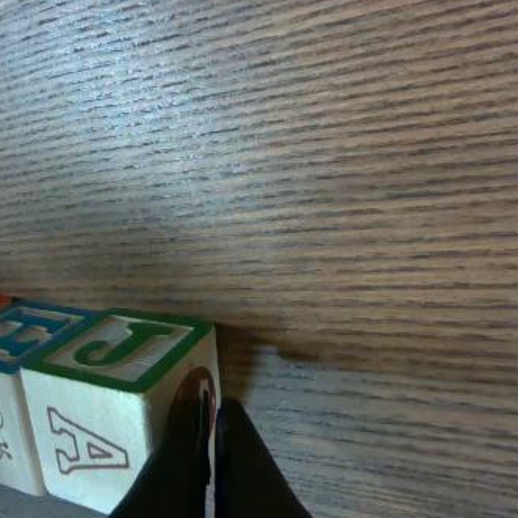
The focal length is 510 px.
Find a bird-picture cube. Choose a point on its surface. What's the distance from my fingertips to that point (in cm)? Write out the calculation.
Where the fingertips would meet: at (209, 421), depth ≈ 9.5 cm
Bird-picture cube: at (107, 376), depth ≈ 9.5 cm
Ahead = object depth - fingertip depth = 9.5 - 9.5 = 0.0 cm
Right of the fingertips ≈ -1.9 cm
Down from the fingertips ≈ -0.8 cm
Straight-line distance = √(ahead² + right² + down²) = √(0.0² + (-1.9)² + (-0.8)²) = 2.1 cm
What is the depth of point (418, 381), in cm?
9.5
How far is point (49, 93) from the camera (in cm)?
11.4
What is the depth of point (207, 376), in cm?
10.7
